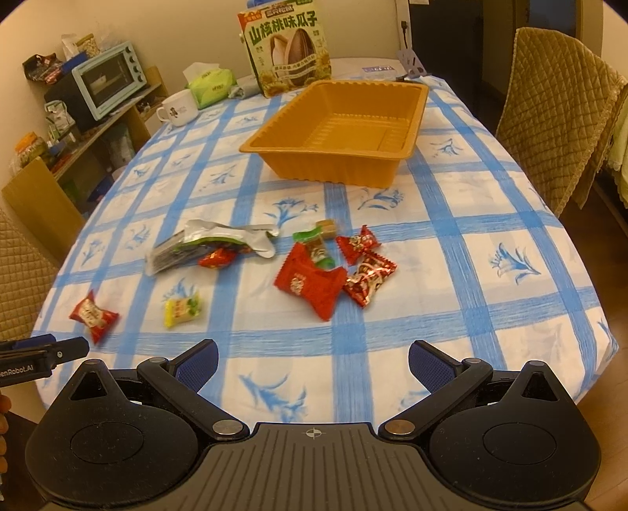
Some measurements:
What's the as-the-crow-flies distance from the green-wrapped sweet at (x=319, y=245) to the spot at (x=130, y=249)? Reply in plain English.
In the real scene, the green-wrapped sweet at (x=319, y=245) and the spot at (x=130, y=249) are separated by 11.4 inches, point to point.
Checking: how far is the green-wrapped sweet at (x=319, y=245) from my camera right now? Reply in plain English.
The green-wrapped sweet at (x=319, y=245) sits 11.5 inches from the camera.
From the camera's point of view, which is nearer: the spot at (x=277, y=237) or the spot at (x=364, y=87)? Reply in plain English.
Measured from the camera, the closer of the spot at (x=277, y=237) and the spot at (x=364, y=87) is the spot at (x=277, y=237).
